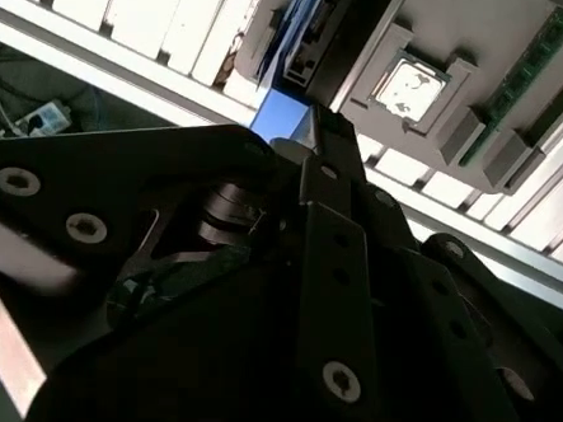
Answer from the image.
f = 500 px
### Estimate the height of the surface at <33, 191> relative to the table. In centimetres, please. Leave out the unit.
25.6

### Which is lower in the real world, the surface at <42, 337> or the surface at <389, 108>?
surface at <389, 108>

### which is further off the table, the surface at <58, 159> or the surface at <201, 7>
surface at <58, 159>

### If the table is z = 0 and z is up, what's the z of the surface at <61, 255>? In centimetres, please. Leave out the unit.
26.5

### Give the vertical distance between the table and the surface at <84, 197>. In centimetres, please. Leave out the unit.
25.3

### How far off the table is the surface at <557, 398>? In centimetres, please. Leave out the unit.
25.6

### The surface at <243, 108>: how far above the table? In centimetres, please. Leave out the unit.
0.0

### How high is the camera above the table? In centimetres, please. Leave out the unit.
31.7

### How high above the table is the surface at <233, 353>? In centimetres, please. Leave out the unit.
26.8

